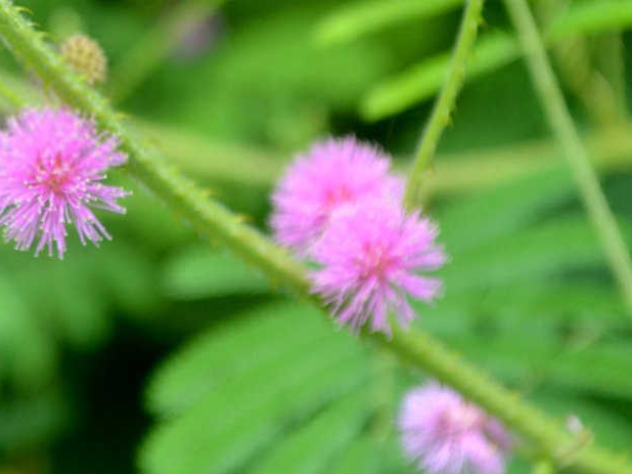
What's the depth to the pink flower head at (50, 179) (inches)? About 8.9 inches
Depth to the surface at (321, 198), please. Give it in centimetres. About 25.2 centimetres
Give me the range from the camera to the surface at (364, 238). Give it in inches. About 9.4 inches
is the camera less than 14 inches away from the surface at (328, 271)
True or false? True
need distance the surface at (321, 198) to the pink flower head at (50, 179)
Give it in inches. About 1.6 inches
